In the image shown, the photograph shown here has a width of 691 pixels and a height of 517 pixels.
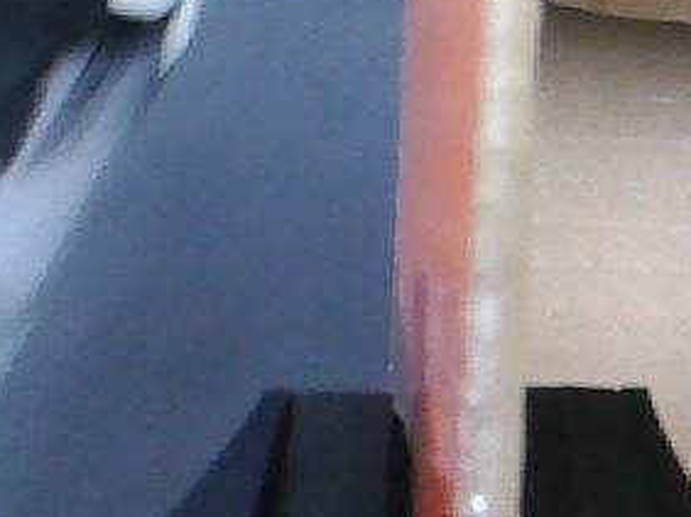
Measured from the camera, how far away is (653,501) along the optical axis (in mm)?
87

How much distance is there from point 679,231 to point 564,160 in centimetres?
3.3

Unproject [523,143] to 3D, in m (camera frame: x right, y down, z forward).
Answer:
(0.013, -0.008, 0.086)

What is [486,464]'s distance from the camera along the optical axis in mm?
79

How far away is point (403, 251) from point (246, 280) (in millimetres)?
438

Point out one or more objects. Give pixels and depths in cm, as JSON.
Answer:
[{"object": "cardboard wall", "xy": [501, 84], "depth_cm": 8.5}]

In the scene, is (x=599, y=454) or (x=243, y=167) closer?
(x=599, y=454)

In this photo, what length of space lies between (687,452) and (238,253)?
0.325m

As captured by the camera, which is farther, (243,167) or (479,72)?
(243,167)

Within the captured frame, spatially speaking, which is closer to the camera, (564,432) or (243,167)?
(564,432)

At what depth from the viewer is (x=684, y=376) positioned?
291 mm

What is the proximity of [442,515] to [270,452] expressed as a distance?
2.1 cm

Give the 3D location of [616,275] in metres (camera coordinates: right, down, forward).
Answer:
(0.065, 0.004, 0.289)

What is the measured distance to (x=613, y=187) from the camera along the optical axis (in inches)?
11.23

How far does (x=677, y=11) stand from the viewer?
0.235m

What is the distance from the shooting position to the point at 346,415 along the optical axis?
104 millimetres

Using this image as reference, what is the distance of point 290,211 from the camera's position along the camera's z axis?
60.3 centimetres

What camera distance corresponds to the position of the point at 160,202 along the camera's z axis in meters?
0.601
